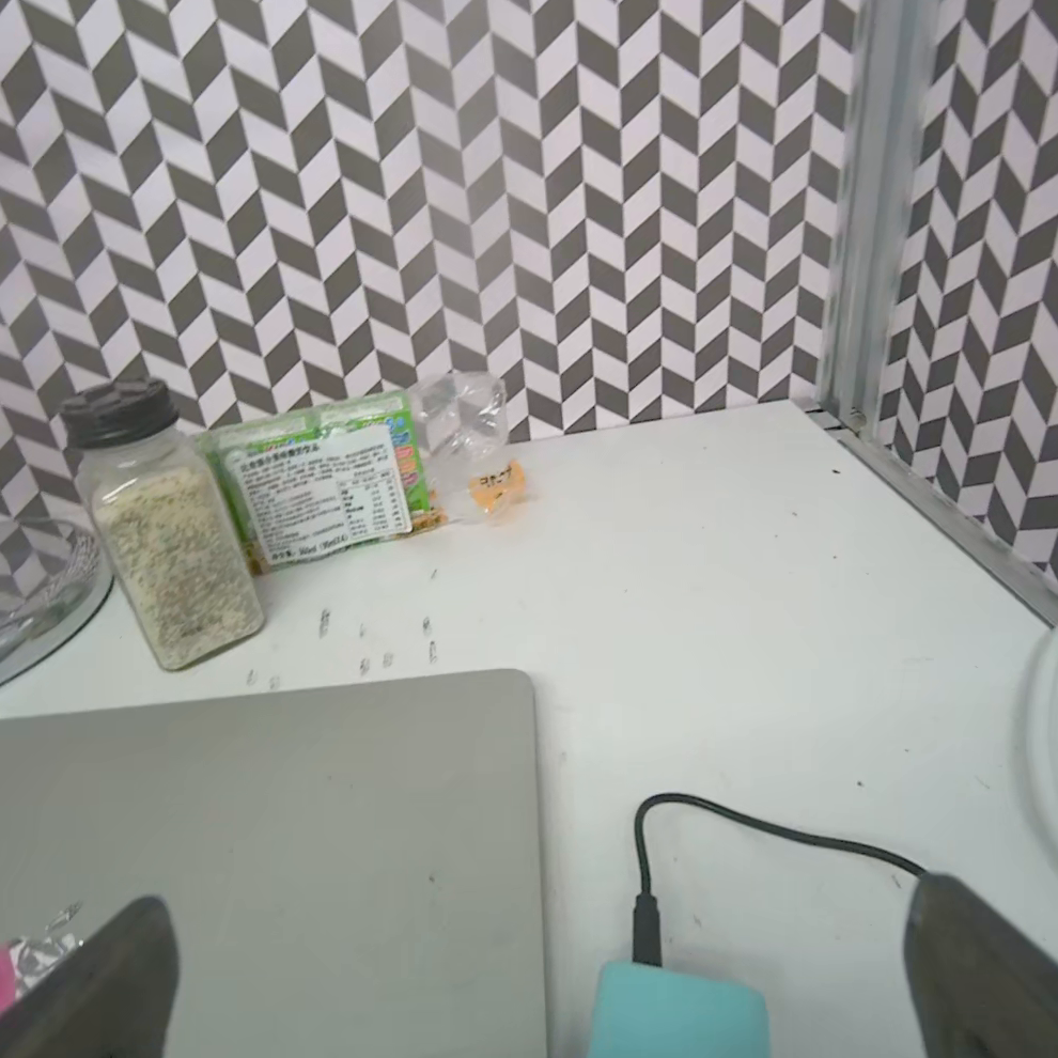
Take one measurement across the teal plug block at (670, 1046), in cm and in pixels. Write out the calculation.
Real span ≈ 4.1 cm
Opposite edges: (588, 1046), (769, 1046)
Span in pixels = 769 − 588 = 181 px
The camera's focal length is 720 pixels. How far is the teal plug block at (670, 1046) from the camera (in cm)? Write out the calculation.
Depth = focal length × real span ÷ span in pixels = 720 × 4.1 ÷ 181 = 16.3 cm
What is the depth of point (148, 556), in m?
0.320
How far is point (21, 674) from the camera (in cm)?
34.7
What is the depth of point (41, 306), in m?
0.474
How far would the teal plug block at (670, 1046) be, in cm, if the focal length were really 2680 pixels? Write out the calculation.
Depth = focal length × real span ÷ span in pixels = 2680 × 4.1 ÷ 181 = 60.7 cm
